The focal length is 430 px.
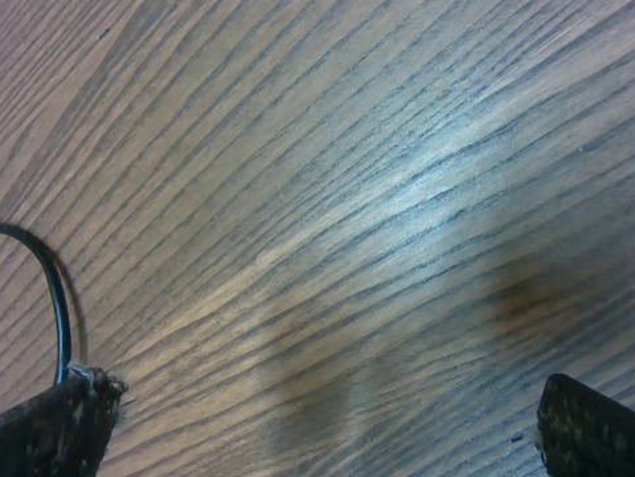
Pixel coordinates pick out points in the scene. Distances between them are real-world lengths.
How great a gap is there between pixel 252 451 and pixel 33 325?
4.91 inches

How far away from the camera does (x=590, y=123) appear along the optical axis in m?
0.122

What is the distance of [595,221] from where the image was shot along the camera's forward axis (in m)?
0.122

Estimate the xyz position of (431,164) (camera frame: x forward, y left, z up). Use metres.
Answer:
(0.139, -0.038, 0.024)

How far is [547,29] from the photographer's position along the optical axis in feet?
0.412

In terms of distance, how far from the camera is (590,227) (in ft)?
0.401

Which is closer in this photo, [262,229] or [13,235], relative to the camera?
[262,229]

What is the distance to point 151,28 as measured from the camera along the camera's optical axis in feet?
0.589

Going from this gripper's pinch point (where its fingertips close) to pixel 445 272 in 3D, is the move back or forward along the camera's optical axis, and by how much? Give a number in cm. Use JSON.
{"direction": "forward", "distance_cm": 4.3}

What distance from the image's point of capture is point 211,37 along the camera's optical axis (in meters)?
0.169

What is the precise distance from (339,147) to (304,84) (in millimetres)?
27

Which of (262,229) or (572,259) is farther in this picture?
(262,229)

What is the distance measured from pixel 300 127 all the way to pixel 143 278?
0.092 metres

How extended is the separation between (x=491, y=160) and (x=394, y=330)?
2.49 inches

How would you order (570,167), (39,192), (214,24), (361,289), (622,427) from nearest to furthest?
(622,427), (570,167), (361,289), (214,24), (39,192)

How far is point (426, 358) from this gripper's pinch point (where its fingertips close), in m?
0.056

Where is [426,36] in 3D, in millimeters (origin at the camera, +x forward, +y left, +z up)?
(139, -36, 66)

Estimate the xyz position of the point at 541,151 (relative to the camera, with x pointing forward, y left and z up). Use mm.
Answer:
(127, -68, 26)

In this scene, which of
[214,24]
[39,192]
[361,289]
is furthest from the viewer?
[39,192]

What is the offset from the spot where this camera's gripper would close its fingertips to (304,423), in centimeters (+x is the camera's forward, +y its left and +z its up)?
(6.2, 0.8, -3.3)

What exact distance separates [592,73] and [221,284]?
143mm

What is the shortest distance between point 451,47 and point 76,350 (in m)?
0.200

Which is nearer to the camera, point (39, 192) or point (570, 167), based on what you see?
point (570, 167)

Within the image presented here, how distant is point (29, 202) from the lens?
208 millimetres

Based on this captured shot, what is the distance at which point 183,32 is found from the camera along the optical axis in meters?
0.174

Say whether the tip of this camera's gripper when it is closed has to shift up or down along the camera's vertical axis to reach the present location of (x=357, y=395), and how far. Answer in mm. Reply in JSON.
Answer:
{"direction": "down", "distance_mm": 20}

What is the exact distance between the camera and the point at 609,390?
0.121 metres
